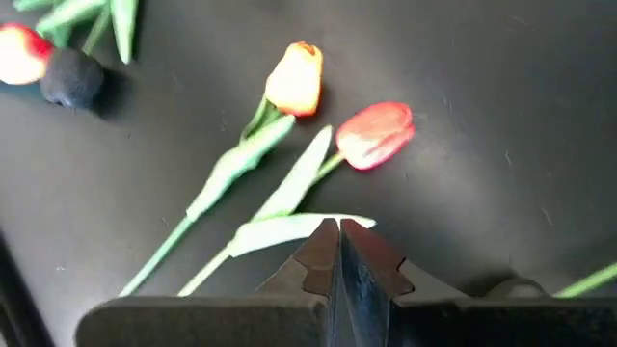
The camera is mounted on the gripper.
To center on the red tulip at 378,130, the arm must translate right.
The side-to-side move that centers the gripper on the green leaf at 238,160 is 58 mm left.
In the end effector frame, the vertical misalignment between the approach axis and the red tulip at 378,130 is 19 mm up.
